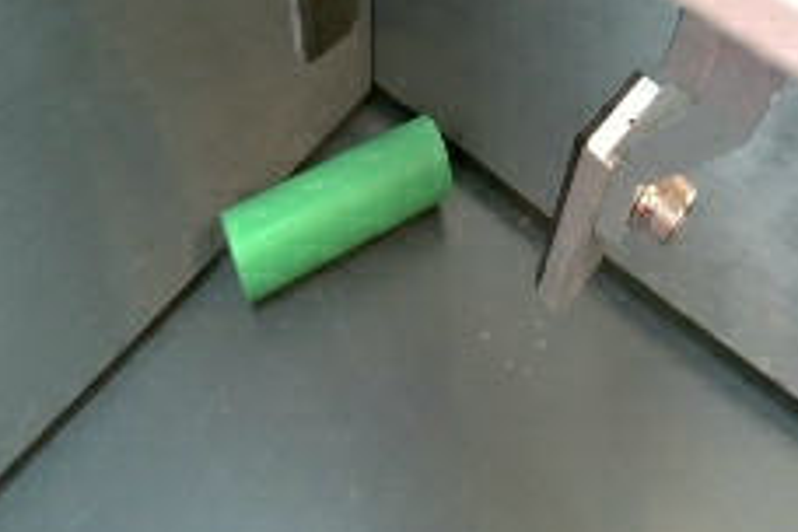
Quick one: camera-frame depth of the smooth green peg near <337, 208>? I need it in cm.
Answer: 23.7
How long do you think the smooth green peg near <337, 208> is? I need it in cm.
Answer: 10.0
